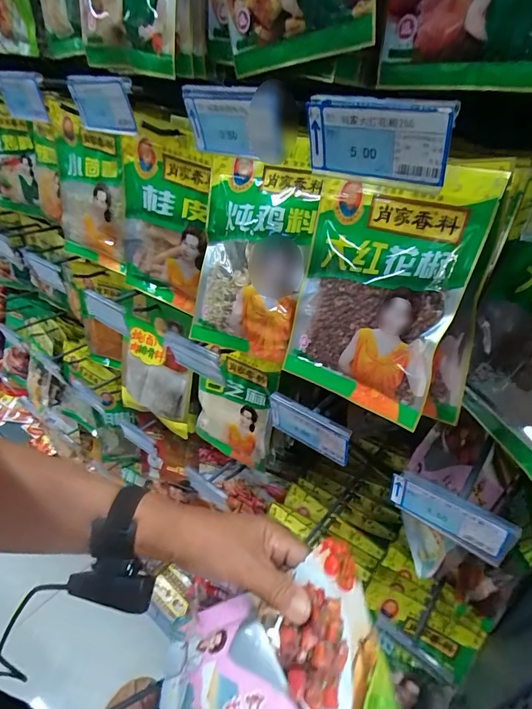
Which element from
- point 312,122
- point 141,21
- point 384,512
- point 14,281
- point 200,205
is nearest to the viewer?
point 312,122

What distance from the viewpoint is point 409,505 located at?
0.33 meters

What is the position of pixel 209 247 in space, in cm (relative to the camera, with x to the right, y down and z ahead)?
(-5.3, -10.1, 38.5)

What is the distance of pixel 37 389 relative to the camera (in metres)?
0.95

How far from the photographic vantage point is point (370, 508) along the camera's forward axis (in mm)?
598

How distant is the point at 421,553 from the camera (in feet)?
1.56

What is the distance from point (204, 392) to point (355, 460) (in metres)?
0.28

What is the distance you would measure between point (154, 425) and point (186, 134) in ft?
1.61

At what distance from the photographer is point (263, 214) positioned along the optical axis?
341 mm

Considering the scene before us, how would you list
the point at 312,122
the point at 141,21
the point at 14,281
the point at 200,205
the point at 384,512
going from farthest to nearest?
1. the point at 14,281
2. the point at 384,512
3. the point at 200,205
4. the point at 141,21
5. the point at 312,122

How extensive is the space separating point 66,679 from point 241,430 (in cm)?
105.6

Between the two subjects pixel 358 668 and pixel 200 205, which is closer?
pixel 358 668

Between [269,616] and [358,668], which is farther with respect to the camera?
[269,616]

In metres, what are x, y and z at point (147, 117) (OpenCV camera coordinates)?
(-0.117, -0.235, 0.402)

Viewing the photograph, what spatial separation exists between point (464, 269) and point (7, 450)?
0.39 meters

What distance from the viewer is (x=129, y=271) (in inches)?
21.06

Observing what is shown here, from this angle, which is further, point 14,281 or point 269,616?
point 14,281

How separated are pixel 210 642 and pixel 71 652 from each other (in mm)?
1079

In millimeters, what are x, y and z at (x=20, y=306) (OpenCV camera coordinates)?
(-621, -121, 1029)

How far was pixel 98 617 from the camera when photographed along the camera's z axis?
1.17 m

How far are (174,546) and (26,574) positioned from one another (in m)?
1.39

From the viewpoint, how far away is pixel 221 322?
38.7 centimetres

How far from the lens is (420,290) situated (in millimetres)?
276
